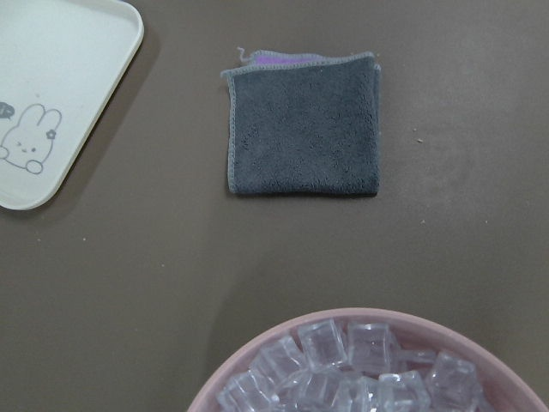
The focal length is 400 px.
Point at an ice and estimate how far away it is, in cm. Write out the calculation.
Position in the image: (321, 338)
Edges: (304, 349), (343, 339)
Size in pixels = √((343 - 304)² + (349 - 339)²) = 40 px
Actual size ≈ 2.3 cm
Depth = focal length × actual size / size in pixels = 400 × 2.3 / 40 = 23.0 cm
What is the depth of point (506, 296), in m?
0.288
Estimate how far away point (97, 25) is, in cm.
39.6
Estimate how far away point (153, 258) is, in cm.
32.8
